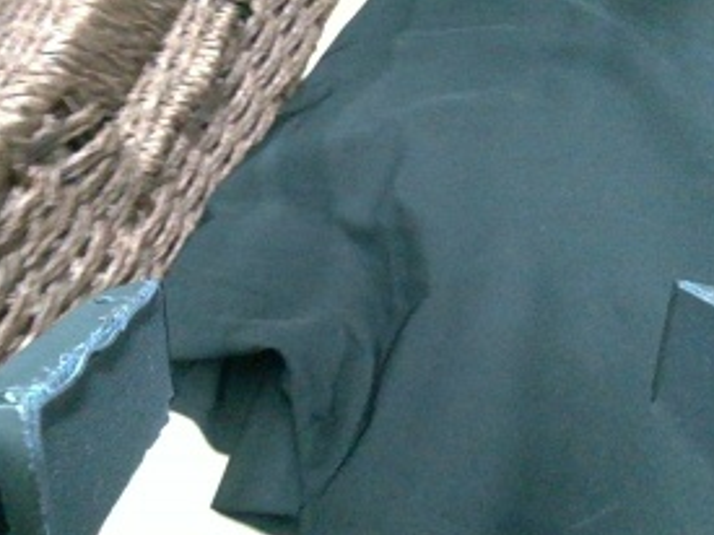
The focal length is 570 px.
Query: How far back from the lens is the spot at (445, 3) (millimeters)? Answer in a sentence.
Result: The distance from the camera to the spot at (445, 3) is 267 mm.
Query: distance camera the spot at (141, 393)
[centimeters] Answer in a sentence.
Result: Along the camera's viewing axis, the spot at (141, 393) is 8.5 cm out.
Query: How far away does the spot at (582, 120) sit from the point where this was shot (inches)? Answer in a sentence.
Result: In camera coordinates, the spot at (582, 120) has a depth of 8.3 in.
